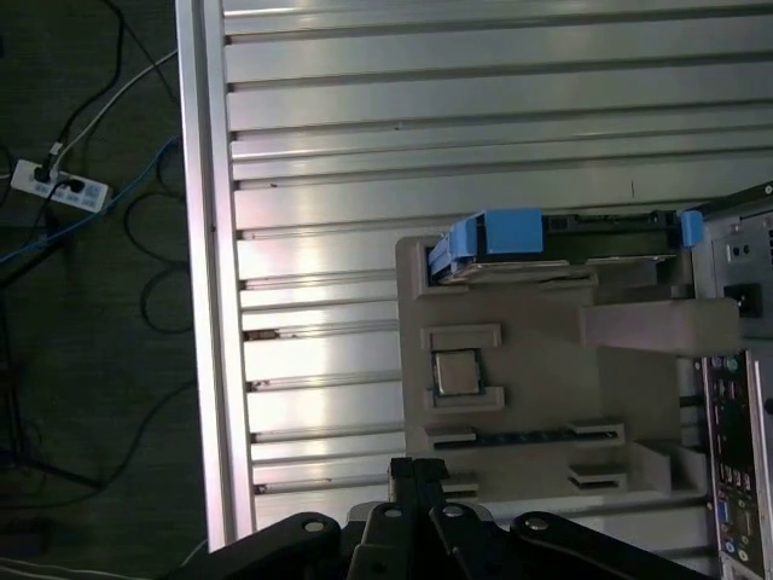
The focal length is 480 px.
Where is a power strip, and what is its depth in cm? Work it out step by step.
Position in the image: (92, 196)
Edge pixels: (55, 201), (64, 172)
Size in the image = sqrt((64 - 55)**2 + (201 - 172)**2) = 30 px
True size ~ 7.5 cm
Depth = focal length * true size / size in the image = 480 * 7.5 / 30 = 120.0 cm
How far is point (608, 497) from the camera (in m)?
0.38
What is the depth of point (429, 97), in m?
0.39
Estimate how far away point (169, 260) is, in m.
1.20
